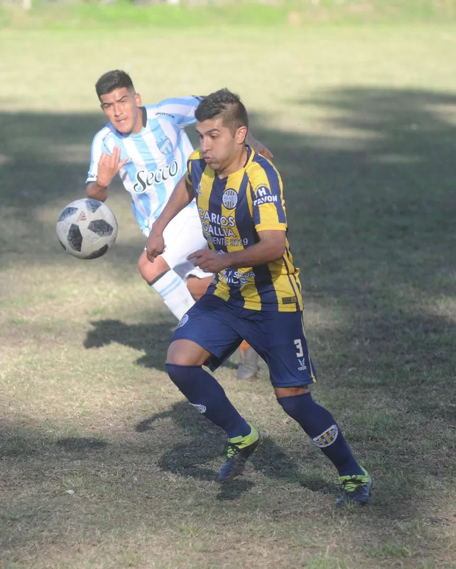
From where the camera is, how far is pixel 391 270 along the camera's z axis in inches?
604

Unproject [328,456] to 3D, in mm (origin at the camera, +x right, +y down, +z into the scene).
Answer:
(445, 765, 7539)

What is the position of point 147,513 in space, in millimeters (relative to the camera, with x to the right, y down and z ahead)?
(-358, 1020, 7543)

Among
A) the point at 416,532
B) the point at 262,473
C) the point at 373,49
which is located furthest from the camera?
the point at 373,49

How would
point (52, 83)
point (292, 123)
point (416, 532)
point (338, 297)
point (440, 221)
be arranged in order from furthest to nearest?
1. point (52, 83)
2. point (292, 123)
3. point (440, 221)
4. point (338, 297)
5. point (416, 532)

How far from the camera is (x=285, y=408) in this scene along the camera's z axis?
7.50 m

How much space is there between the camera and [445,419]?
961cm

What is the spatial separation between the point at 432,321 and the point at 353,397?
8.92 feet

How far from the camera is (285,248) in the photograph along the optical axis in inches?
302

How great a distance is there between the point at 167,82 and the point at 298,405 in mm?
30741

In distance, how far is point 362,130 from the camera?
29594 millimetres

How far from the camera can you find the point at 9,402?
10187 millimetres

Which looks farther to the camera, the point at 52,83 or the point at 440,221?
the point at 52,83

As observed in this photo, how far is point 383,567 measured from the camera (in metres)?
6.66

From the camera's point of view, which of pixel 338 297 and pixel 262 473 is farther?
pixel 338 297

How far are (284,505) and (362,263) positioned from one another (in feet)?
27.2

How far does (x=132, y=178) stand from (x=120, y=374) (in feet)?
4.52

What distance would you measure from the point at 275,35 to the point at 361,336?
144 feet

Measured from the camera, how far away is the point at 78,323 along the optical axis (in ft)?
43.4

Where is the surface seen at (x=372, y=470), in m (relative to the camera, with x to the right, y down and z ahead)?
(0.72, 0.92, 8.41)

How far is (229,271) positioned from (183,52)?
40391 millimetres

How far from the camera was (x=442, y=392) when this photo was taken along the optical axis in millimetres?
10344

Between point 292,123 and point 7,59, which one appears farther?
point 7,59
